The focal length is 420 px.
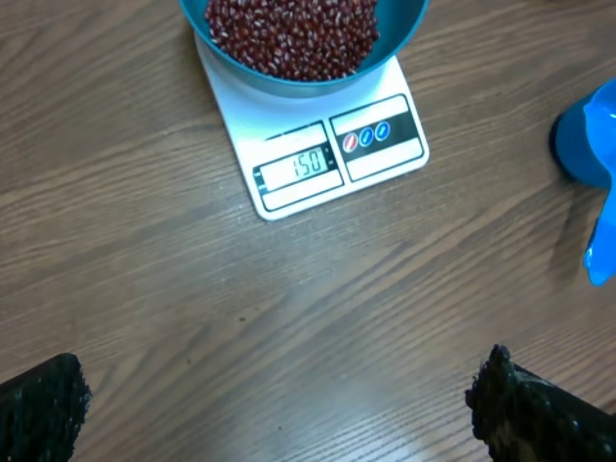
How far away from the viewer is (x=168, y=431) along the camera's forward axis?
0.320 metres

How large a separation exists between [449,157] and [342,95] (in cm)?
11.1

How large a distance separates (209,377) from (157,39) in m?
0.286

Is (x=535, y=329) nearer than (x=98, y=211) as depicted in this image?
No

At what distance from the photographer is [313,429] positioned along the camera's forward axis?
1.097 ft

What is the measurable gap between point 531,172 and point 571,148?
3.5 centimetres

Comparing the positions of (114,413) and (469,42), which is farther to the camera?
(469,42)

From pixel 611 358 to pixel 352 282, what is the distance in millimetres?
238

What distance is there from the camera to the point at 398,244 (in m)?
0.358

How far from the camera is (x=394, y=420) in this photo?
34.3 centimetres

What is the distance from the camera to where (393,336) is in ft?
1.147

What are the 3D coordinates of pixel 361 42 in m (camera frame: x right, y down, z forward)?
(0.040, -0.141, 0.315)

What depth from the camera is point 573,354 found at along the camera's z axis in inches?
14.46

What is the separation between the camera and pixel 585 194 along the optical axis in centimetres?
38.3

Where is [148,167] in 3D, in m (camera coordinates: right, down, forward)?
(-0.132, -0.052, 0.338)

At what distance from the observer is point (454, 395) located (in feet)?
1.152

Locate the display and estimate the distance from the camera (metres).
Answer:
(298,167), 0.336 metres
